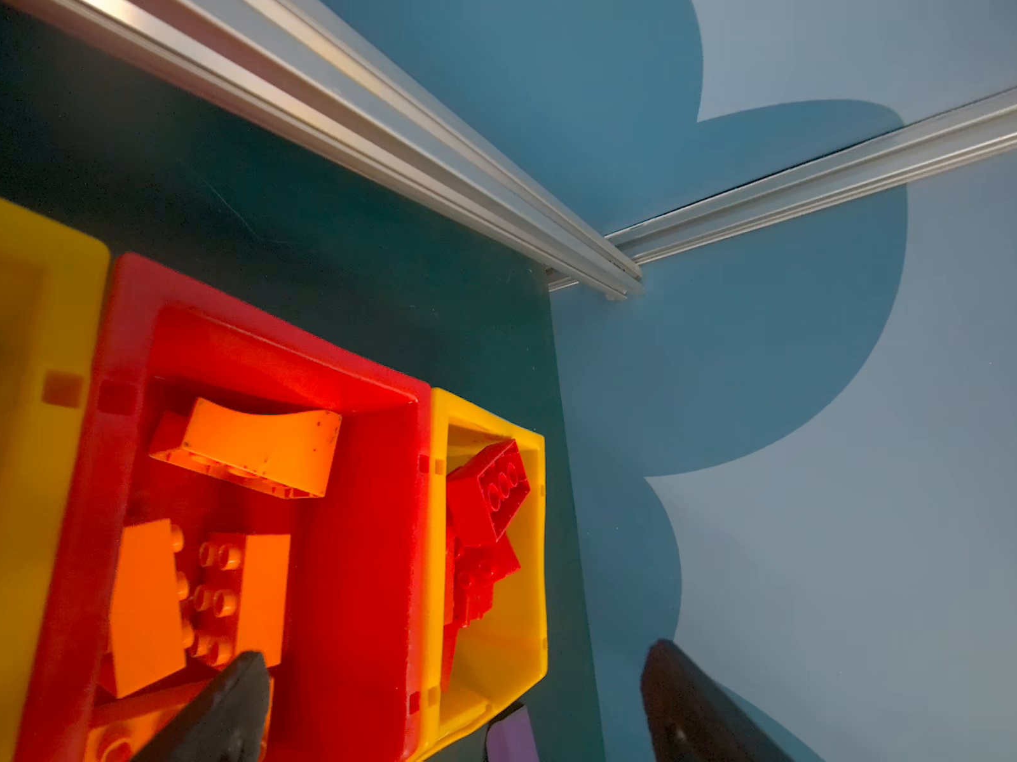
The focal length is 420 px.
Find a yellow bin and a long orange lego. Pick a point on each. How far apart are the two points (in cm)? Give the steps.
Yellow bin: pixel (500, 665), depth ~ 26.4 cm
Long orange lego: pixel (241, 594), depth ~ 15.5 cm
Difference across the image ~ 13.5 cm
Depth difference = 26.4 - 15.5 = 10.9 cm
Total distance = sqrt(difference across the image**2 + depth difference**2) = sqrt(13.5**2 + 10.9**2) = 17.4 cm
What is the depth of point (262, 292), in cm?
21.5
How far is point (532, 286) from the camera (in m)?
0.474
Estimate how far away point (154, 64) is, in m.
0.125
